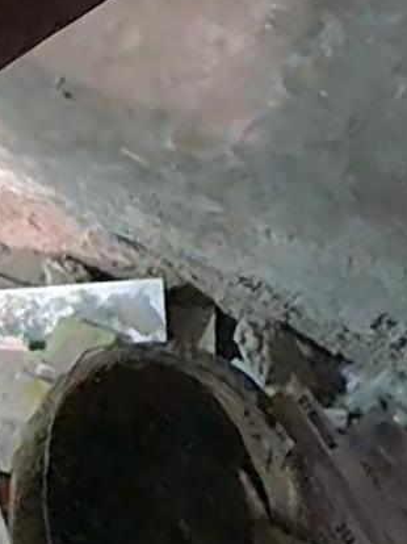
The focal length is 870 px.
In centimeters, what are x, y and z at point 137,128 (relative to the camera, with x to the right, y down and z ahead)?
(-5.7, -12.4, 73.6)

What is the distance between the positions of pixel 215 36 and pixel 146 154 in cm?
18.7

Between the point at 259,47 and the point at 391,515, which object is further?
the point at 391,515

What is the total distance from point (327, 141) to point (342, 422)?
1.312 ft

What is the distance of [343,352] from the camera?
0.969m

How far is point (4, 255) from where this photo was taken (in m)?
1.100

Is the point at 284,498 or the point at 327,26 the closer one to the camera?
the point at 327,26

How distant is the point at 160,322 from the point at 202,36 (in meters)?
0.420

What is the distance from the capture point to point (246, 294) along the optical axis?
3.110ft

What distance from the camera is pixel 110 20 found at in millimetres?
626

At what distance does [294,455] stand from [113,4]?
0.415m

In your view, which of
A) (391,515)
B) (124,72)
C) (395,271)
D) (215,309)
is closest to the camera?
(124,72)

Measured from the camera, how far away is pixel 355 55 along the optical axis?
567 millimetres

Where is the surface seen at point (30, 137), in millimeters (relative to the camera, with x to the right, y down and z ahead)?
(-165, -129, 815)

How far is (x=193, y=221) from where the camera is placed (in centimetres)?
83.0

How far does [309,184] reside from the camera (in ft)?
2.345

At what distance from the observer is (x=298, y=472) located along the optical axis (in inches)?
30.66

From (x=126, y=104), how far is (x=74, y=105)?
0.054 metres

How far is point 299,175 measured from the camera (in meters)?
0.711

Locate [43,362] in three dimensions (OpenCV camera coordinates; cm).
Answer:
(-17.9, 10.0, 98.5)

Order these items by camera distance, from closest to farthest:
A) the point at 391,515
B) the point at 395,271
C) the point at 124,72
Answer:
the point at 124,72 < the point at 395,271 < the point at 391,515

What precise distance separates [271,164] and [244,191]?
0.165 feet

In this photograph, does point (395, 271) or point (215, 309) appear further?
point (215, 309)
